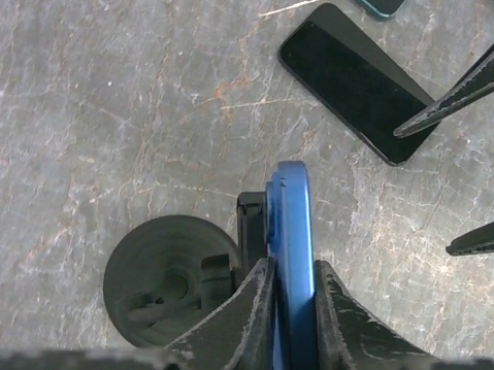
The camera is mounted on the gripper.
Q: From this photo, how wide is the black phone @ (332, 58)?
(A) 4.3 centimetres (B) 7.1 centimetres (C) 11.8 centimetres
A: B
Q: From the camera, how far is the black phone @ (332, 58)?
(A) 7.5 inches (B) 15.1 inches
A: B
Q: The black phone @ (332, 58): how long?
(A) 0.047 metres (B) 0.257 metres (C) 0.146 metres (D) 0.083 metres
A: C
